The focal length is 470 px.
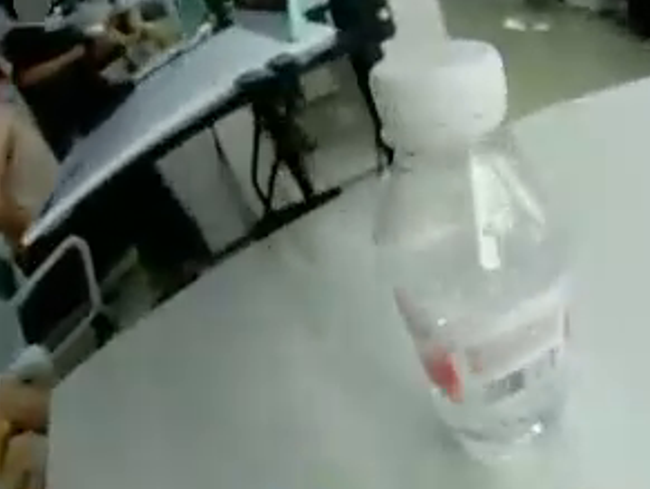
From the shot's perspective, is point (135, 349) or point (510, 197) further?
point (135, 349)

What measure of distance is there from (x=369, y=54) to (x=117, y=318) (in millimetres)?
1197

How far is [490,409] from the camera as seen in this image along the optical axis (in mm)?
148

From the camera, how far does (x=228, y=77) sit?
317mm

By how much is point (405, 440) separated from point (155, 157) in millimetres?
252

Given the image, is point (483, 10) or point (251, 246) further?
point (483, 10)

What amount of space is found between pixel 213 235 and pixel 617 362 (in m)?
1.65

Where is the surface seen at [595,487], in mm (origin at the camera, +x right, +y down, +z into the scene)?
(117, 103, 161)

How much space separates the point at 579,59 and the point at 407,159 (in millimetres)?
2838

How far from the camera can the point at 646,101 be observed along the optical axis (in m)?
0.40

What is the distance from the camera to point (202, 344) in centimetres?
33.8

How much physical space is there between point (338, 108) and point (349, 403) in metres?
1.91

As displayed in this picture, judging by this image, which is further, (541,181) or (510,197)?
(541,181)

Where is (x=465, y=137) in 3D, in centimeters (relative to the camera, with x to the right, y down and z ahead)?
(3.1, -2.6, 10.4)

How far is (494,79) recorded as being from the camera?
99 millimetres

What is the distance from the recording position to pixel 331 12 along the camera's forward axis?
40.6cm

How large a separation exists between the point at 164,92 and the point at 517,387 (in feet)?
1.29

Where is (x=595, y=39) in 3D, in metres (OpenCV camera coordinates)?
(1.620, -1.488, 2.569)

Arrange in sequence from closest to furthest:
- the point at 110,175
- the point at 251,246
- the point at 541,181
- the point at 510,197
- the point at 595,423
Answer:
the point at 510,197
the point at 595,423
the point at 110,175
the point at 541,181
the point at 251,246

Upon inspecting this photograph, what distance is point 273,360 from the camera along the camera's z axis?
296mm

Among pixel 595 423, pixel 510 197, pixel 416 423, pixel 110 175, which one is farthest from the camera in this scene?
pixel 110 175

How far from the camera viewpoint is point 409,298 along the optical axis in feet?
0.44

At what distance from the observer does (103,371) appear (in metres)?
0.37
